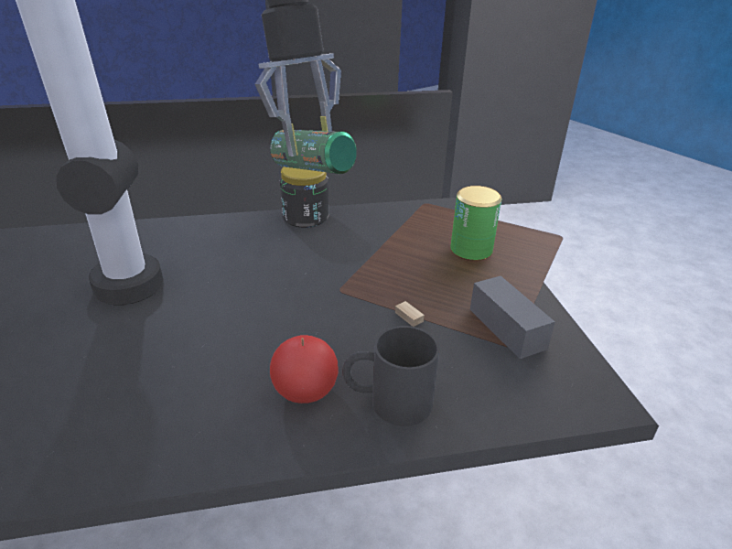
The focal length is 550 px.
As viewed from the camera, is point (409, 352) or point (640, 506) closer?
point (409, 352)

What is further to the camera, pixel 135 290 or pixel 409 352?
pixel 135 290

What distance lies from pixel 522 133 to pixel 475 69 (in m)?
0.36

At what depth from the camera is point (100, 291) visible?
0.82 meters

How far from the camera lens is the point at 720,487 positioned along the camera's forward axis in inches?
50.60

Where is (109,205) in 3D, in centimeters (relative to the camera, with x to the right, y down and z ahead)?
(-34.6, -9.3, 74.5)

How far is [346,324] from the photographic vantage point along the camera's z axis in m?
0.80

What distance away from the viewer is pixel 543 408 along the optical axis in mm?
676

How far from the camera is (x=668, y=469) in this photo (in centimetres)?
132.2

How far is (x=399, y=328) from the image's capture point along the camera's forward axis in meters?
0.66

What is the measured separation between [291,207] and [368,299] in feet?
0.88

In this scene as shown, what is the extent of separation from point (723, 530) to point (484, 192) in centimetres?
93.8

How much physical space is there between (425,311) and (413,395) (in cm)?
22.8

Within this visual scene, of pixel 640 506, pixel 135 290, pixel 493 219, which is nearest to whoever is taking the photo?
pixel 135 290

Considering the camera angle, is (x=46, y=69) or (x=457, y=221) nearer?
(x=46, y=69)

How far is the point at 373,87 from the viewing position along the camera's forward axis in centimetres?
212.9

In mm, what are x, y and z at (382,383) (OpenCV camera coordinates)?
(18, 124, 628)

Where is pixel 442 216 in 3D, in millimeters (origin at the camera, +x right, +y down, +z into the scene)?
(151, -114, 1088)

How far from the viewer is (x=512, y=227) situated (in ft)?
3.47

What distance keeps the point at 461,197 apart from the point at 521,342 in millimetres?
283

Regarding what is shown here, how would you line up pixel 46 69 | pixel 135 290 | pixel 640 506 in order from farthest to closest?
pixel 640 506
pixel 135 290
pixel 46 69

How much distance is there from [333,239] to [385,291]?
18.6 centimetres

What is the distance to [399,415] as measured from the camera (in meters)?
0.64
